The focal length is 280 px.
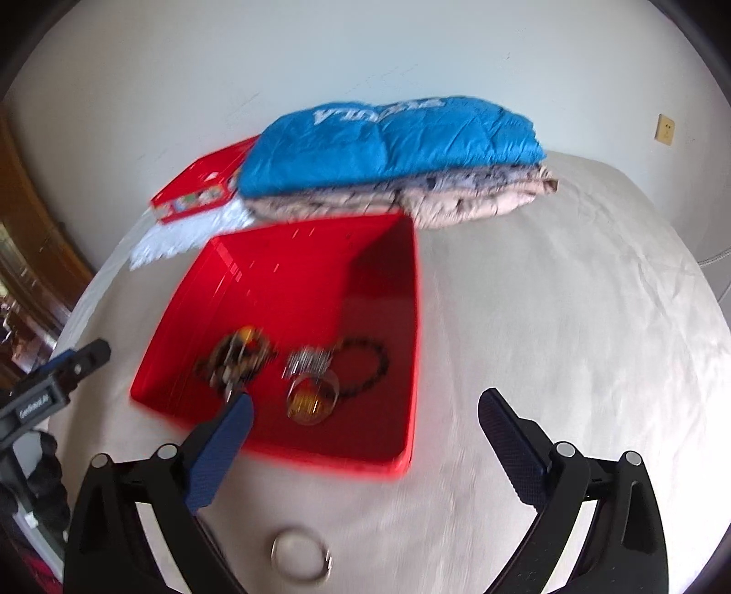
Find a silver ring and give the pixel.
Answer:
(299, 554)

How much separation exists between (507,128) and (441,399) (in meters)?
0.362

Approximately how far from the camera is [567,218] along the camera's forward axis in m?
0.321

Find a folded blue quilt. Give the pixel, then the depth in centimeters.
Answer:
[389,136], 32.9 centimeters

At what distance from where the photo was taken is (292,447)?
0.680 feet

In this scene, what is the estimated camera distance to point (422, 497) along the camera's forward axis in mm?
168

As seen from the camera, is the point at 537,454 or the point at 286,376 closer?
the point at 537,454

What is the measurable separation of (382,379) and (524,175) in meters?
0.349

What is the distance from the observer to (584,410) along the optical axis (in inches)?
6.92

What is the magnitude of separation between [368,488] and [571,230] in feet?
1.306

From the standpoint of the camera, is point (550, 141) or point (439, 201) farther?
point (550, 141)

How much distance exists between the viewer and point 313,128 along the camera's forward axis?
37.5 cm

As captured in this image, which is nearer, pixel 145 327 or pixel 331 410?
pixel 331 410

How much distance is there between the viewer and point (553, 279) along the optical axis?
262 millimetres

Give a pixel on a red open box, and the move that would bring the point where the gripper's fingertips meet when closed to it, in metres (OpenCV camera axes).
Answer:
(297, 274), offset (-0.084, -0.081, 0.203)

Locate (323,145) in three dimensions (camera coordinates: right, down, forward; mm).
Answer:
(-60, -237, 350)

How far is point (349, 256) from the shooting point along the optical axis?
0.318 meters

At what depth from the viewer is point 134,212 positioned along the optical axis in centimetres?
74.1

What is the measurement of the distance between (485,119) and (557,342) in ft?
1.042

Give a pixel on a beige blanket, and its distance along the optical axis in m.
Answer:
[457, 196], 0.340 m

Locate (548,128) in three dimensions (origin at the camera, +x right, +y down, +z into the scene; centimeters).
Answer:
(42.9, -42.8, 44.7)
